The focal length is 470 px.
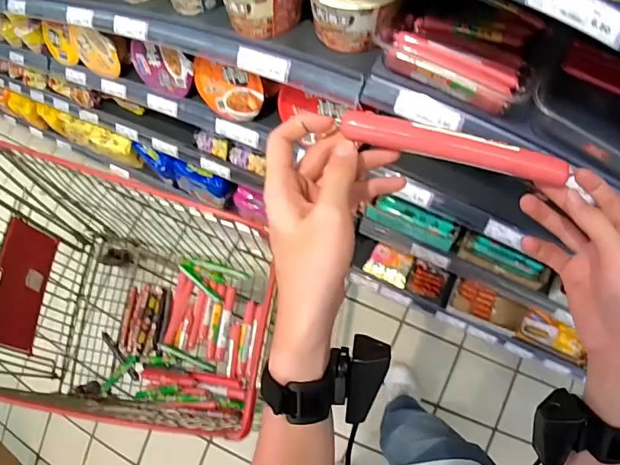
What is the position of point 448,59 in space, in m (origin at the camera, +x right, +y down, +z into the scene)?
(0.176, -0.241, 0.593)

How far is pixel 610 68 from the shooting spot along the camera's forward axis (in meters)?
0.63

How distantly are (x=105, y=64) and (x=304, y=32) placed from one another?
1.920ft

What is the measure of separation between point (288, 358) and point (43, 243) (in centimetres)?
94.1

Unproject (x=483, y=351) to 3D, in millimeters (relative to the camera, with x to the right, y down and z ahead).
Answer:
(552, 380, 1401)

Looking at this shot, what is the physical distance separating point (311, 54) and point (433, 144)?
413 millimetres

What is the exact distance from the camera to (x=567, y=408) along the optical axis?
279 mm

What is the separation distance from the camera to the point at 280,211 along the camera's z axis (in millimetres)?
311

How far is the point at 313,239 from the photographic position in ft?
0.97

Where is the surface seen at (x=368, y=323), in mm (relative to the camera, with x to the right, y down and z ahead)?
(186, 291, 1485)

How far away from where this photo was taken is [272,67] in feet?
2.33

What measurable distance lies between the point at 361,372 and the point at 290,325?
72 mm

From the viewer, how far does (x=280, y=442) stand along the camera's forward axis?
32.0 cm

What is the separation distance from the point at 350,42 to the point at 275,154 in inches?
16.12

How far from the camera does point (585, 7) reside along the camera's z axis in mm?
350

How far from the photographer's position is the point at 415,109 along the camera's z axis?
0.63m

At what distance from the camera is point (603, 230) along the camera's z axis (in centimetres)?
26.4
